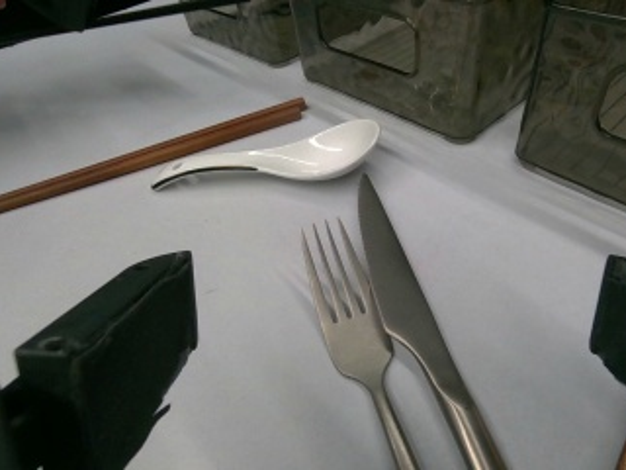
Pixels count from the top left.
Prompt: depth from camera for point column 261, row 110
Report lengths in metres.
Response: 0.281 meters or so.

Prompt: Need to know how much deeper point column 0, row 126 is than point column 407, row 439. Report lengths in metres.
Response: 0.219 meters behind.

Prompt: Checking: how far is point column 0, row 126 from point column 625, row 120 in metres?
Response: It's about 0.435 meters.

